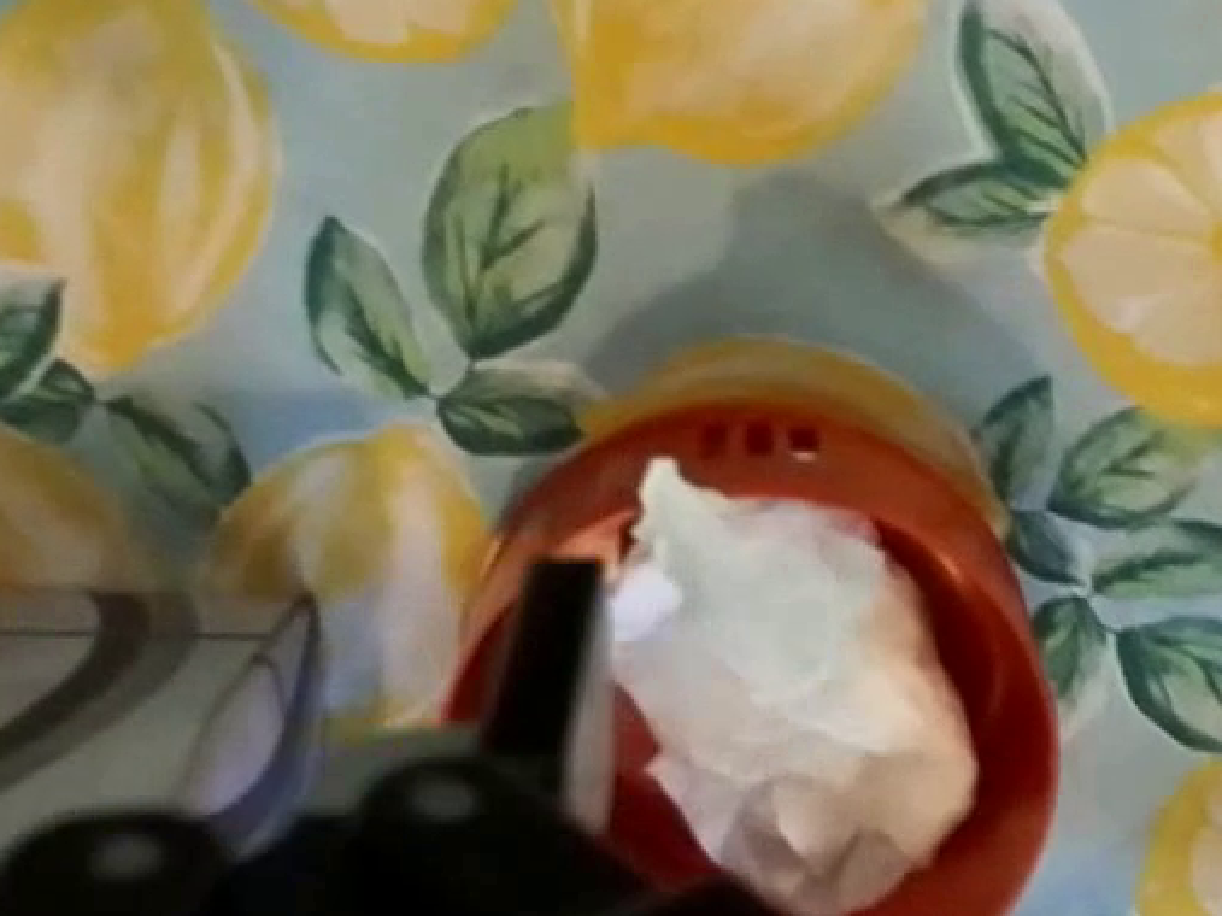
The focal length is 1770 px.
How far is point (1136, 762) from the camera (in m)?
0.411
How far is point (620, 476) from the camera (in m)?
0.337
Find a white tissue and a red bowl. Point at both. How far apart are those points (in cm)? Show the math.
White tissue: pixel (777, 666), depth ≈ 36.1 cm
Red bowl: pixel (786, 449), depth ≈ 33.7 cm
Difference in the image plane ≈ 4.5 cm
Depth difference = 36.1 - 33.7 = 2.4 cm
Straight-line distance = sqrt(difference in the image plane^2 + depth difference^2) = sqrt(4.5^2 + 2.4^2) = 5.1 cm
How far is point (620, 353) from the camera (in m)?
0.383
